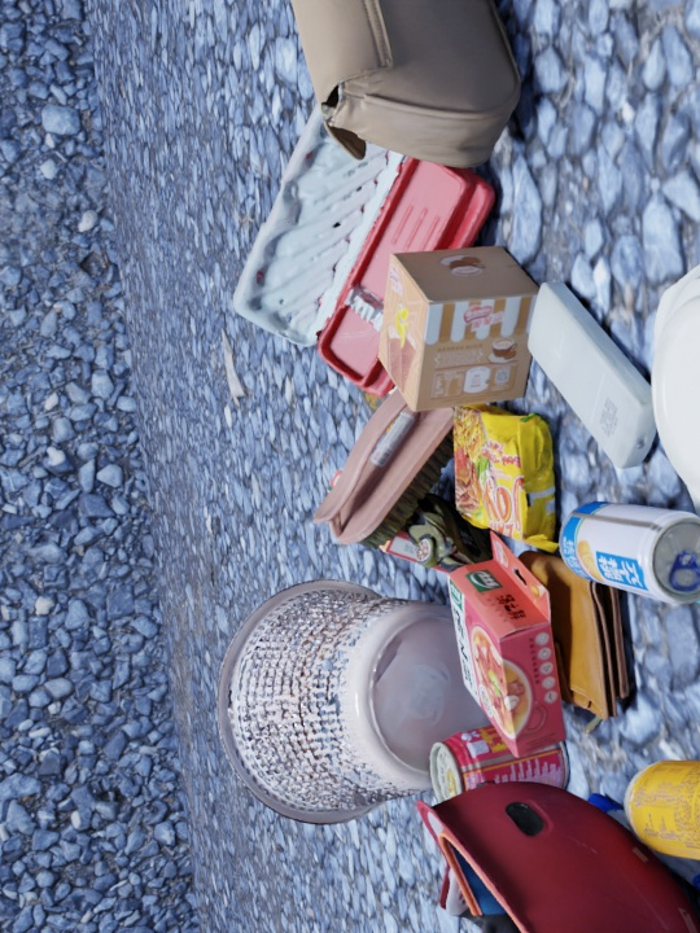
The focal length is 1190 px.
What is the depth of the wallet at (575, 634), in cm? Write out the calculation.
Endpoints: (557, 556), (607, 719)
Actual span ≈ 12.5 cm
Span in pixels = √((607 − 557)² + (719 − 556)²) = 170 px
Distance = focal length × actual span / span in pixels = 1190 × 12.5 / 170 = 87.5 cm
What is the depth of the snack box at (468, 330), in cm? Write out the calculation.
Endpoints: (458, 248), (458, 406)
Actual span ≈ 11.8 cm
Span in pixels = 406 − 248 = 158 px
Distance = focal length × actual span / span in pixels = 1190 × 11.8 / 158 = 88.9 cm
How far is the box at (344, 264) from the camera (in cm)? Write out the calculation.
Endpoints: (466, 168), (357, 386)
Actual span ≈ 19.3 cm
Span in pixels = √((466 − 357)² + (386 − 168)²) = 244 px
Distance = focal length × actual span / span in pixels = 1190 × 19.3 / 244 = 94.1 cm
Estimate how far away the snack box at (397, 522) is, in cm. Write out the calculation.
Endpoints: (427, 467), (426, 567)
Actual span ≈ 9.3 cm
Span in pixels = √((427 − 426)² + (567 − 467)²) = 100 px
Distance = focal length × actual span / span in pixels = 1190 × 9.3 / 100 = 110.7 cm
